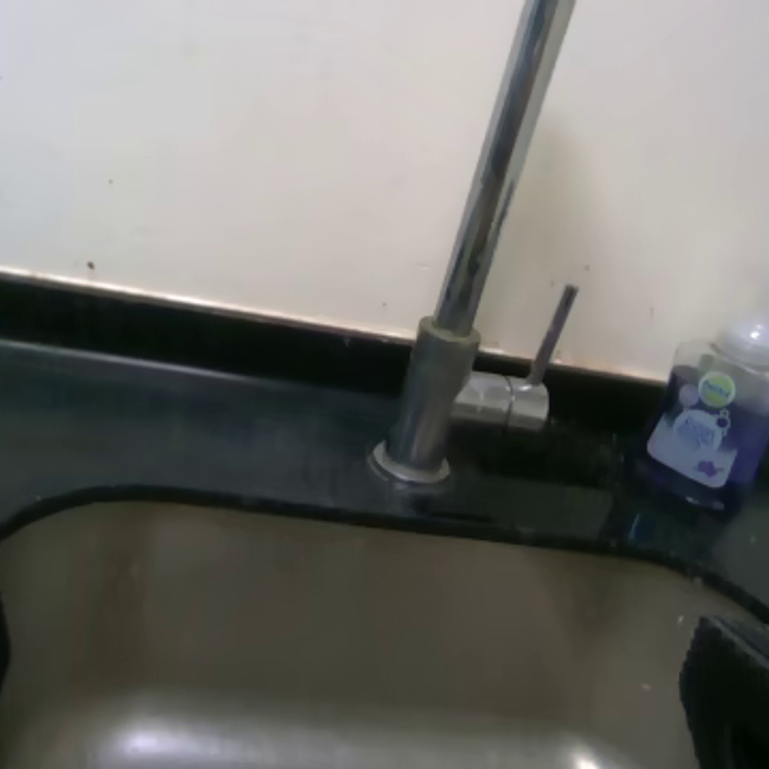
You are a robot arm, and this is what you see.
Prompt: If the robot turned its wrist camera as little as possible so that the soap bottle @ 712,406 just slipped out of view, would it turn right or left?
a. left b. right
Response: a

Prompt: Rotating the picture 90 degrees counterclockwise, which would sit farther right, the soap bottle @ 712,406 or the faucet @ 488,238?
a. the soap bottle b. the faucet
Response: a

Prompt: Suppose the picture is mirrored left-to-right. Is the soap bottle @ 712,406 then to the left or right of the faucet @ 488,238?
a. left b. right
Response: a

